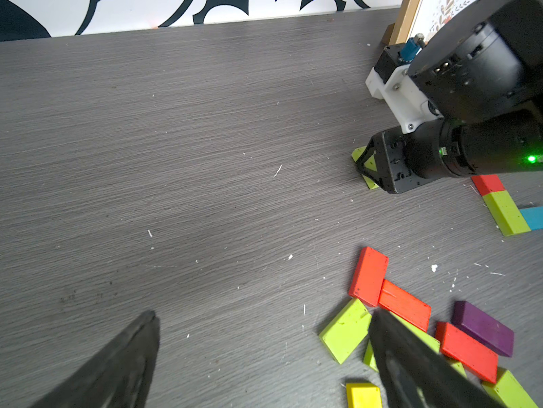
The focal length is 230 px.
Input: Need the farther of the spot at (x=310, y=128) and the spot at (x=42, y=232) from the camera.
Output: the spot at (x=310, y=128)
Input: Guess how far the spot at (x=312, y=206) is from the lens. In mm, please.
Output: roughly 318 mm
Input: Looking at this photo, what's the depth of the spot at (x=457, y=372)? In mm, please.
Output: roughly 68 mm
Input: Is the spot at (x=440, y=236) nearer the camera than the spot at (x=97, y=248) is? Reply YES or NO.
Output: NO
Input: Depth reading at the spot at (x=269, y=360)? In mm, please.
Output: roughly 245 mm
